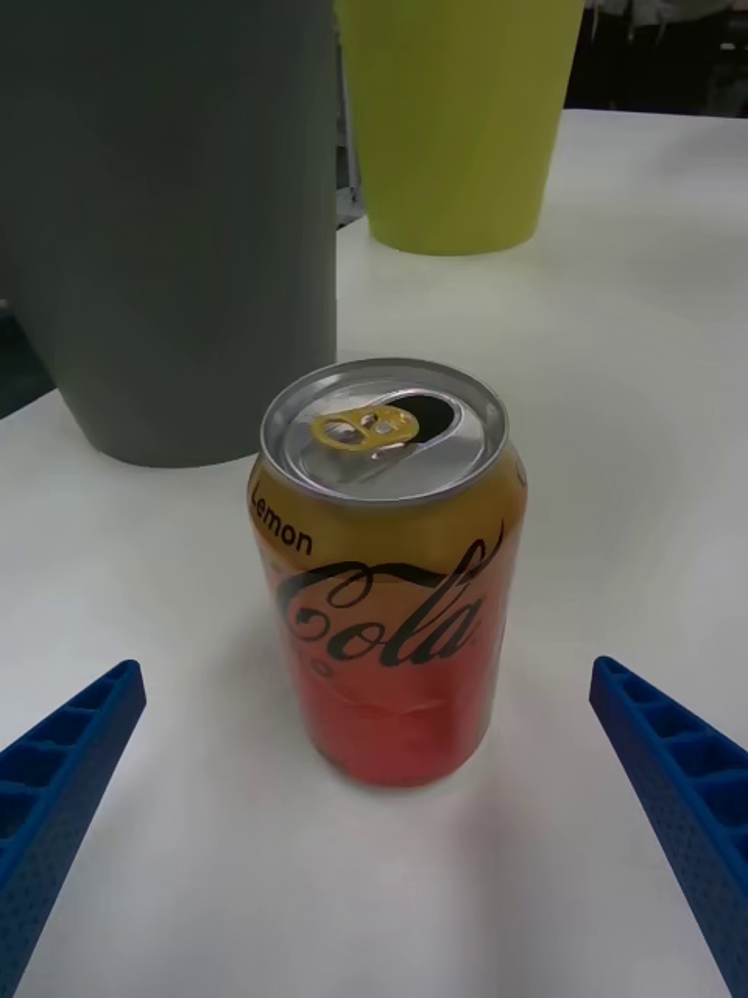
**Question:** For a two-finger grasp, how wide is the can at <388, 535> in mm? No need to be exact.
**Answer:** Around 61 mm across.

